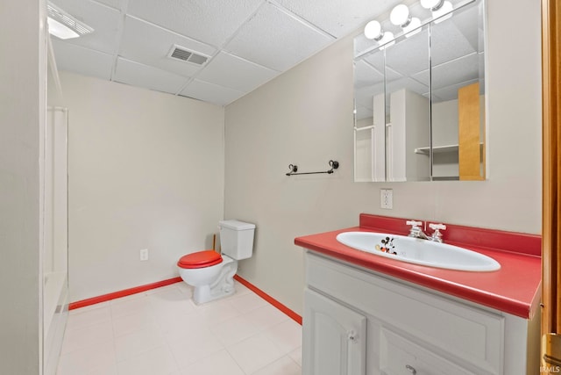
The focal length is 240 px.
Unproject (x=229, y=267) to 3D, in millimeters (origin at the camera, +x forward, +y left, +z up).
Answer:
(2471, 539, -838)

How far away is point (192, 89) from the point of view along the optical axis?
2.50 meters

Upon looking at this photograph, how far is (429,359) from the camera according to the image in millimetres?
731

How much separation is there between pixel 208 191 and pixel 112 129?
1155 millimetres

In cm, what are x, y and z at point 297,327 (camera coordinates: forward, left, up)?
(190, -14, -112)

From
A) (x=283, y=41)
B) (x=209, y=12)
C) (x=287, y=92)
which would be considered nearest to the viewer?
(x=209, y=12)

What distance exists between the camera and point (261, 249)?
2.40 meters

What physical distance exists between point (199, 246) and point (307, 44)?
2.38 metres

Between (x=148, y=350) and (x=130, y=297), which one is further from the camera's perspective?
(x=130, y=297)

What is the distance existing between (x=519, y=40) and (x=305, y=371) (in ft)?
5.76

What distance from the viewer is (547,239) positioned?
0.39m

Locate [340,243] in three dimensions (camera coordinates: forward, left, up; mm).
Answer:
(1108, -283, -264)

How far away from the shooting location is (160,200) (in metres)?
2.60

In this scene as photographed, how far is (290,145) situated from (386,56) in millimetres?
957

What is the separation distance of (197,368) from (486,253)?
169cm

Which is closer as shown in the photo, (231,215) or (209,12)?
(209,12)

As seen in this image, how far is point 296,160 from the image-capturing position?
6.63 ft

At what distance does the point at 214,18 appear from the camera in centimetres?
144

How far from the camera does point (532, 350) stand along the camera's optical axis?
62 cm

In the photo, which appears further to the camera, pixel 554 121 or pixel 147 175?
pixel 147 175

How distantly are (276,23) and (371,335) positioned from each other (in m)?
1.75

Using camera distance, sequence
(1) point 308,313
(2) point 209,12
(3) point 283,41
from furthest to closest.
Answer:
(3) point 283,41 → (2) point 209,12 → (1) point 308,313

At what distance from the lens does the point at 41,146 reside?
871mm
